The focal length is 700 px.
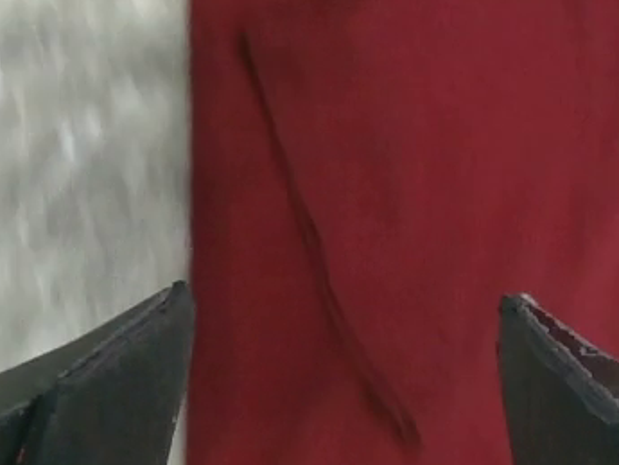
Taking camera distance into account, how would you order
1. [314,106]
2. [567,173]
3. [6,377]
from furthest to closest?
[567,173] > [314,106] > [6,377]

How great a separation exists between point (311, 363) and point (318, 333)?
0.012 meters

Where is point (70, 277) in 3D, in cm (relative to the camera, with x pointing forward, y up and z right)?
(22.4, -1.4, -7.3)

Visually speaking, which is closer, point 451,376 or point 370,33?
point 370,33

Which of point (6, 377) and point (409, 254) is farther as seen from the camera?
point (409, 254)

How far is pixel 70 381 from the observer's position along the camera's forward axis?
0.096 metres

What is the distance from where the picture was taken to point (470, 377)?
312mm

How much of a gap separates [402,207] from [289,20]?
0.278ft

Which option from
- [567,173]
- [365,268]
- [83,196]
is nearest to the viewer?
[83,196]

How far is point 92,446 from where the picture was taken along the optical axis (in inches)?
3.94

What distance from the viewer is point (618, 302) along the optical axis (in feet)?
1.200

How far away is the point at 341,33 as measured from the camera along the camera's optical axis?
25.6 centimetres

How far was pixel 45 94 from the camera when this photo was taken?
21.5 centimetres

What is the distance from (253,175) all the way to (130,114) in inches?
1.77

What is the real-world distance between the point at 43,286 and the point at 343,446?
0.133m

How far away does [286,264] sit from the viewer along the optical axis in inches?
10.06

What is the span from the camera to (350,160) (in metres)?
0.264

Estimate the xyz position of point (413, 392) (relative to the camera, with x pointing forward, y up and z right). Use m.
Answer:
(0.297, -0.068, 0.045)

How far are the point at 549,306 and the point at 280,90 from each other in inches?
7.04

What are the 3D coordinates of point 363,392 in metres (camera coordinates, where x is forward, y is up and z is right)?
(0.284, -0.065, 0.022)

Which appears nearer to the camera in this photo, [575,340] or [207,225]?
[575,340]

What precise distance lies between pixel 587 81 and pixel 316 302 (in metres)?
0.176

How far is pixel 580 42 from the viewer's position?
1.058ft
